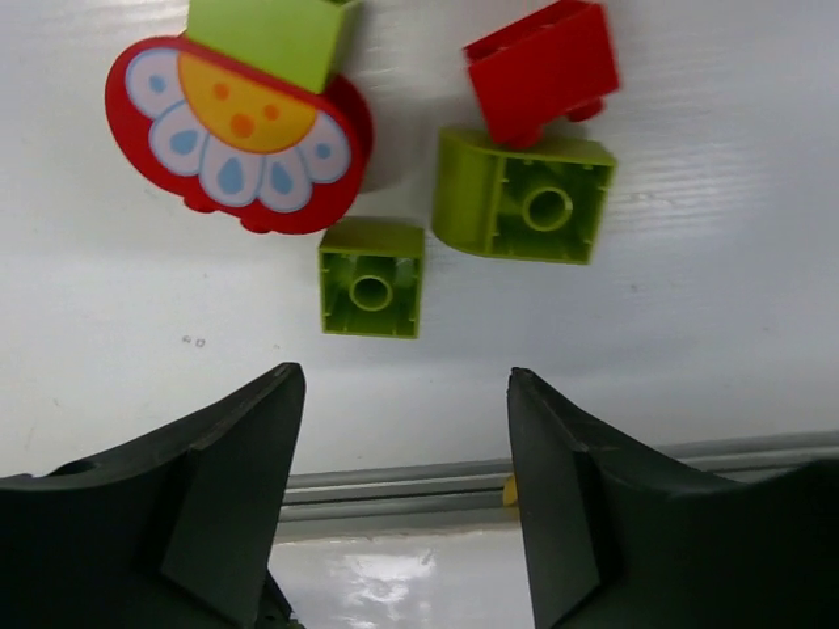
### Plotting raw top-origin pixel (x, y) centers on a standard y-up chart, which point sits nearer the chart's bottom, the bigger lime brick at [525, 197] or the red brick at [544, 59]?
the red brick

### Is it wrong to say the bigger lime brick at [525, 197] isn't to the right of the small lime brick at [370, 275]?
yes

### Suppose someone rolled the bigger lime brick at [525, 197] directly at the small lime brick at [370, 275]. Would it head toward the right or left of the photo?
left

